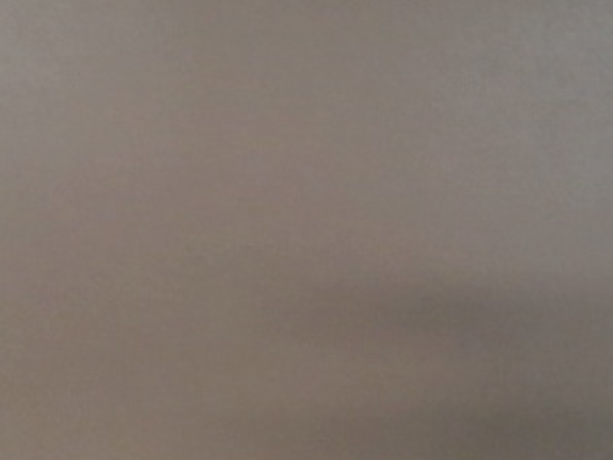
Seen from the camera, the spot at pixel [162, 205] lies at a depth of 0.494m.
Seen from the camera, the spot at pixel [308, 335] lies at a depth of 0.516m.
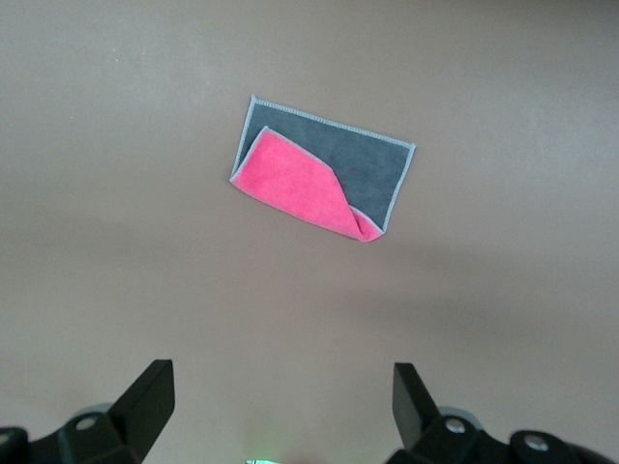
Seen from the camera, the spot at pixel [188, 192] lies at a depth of 0.558m.
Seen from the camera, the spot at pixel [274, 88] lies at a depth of 0.525m.
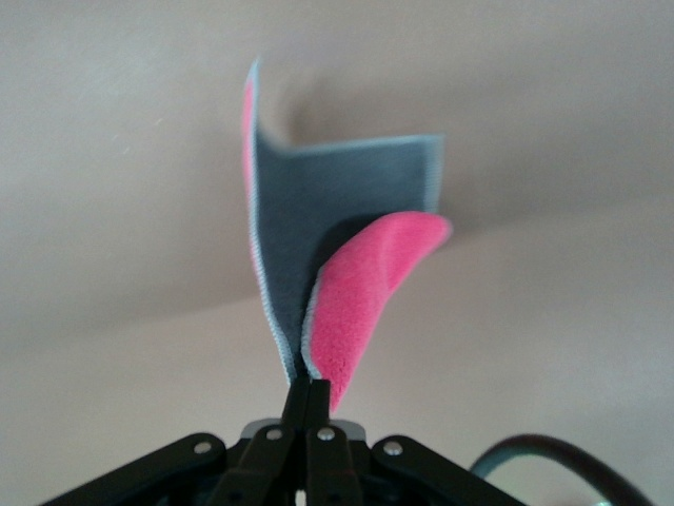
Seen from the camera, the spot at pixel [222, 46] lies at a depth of 0.323m.
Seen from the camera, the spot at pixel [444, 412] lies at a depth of 0.489m.
